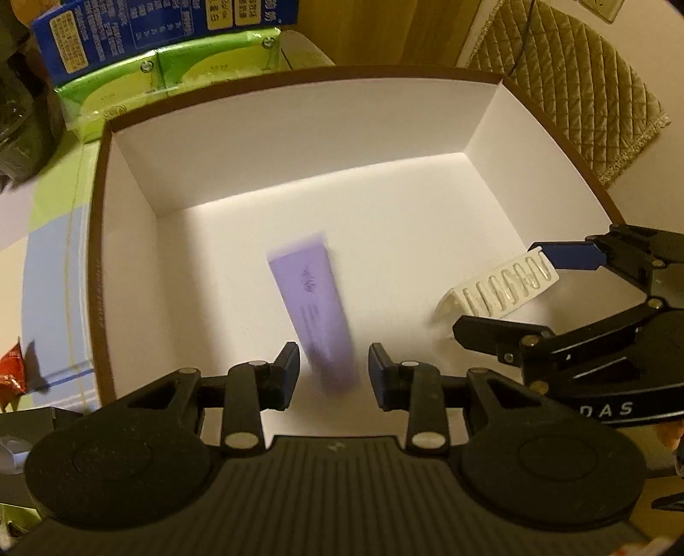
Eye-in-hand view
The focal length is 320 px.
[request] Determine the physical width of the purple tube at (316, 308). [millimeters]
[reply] 37 millimeters.
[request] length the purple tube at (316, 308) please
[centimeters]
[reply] 11.7 centimeters.
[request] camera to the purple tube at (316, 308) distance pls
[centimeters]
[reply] 21.7 centimeters.
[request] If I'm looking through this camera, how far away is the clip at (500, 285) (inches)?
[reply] 6.5 inches.
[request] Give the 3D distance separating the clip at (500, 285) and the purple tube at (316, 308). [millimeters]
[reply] 120 millimeters.
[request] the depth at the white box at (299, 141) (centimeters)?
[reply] 24.1 centimeters.
